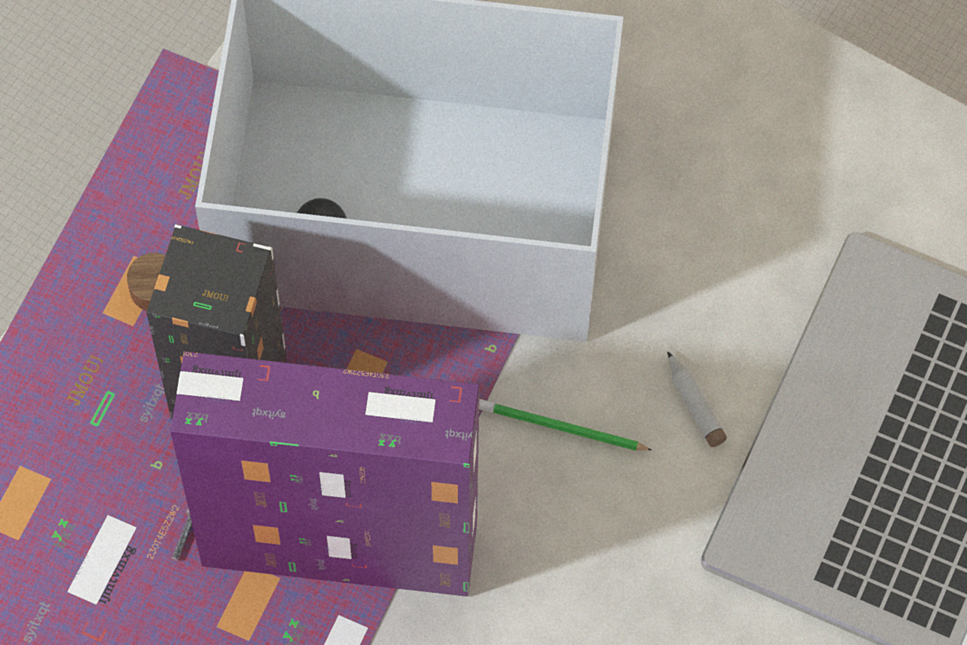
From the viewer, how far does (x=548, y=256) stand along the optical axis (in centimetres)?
231.2

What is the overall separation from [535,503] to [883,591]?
0.903 ft

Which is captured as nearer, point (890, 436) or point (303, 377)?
point (303, 377)

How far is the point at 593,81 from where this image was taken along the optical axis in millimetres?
2467

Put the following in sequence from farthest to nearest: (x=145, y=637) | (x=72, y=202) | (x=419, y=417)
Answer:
1. (x=72, y=202)
2. (x=145, y=637)
3. (x=419, y=417)

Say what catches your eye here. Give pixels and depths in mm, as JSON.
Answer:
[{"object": "marker", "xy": [696, 402], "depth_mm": 2416}, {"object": "box", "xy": [214, 303], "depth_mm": 2231}]

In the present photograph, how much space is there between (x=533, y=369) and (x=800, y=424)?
0.214 meters

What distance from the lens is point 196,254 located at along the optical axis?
88.45 inches

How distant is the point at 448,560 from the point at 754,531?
25.0cm

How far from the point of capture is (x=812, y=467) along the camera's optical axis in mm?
2399

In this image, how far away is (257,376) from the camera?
6.981ft

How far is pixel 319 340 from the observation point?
2.449 metres

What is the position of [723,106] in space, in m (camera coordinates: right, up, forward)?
(0.197, 0.177, 2.537)

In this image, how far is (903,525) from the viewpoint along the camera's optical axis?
93.69 inches

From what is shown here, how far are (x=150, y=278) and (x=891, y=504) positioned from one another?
23.86 inches

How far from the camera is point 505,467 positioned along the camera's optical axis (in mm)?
2410

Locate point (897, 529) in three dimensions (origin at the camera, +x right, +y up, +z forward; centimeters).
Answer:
(31.8, -15.9, 237.9)

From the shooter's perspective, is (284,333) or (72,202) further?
(72,202)
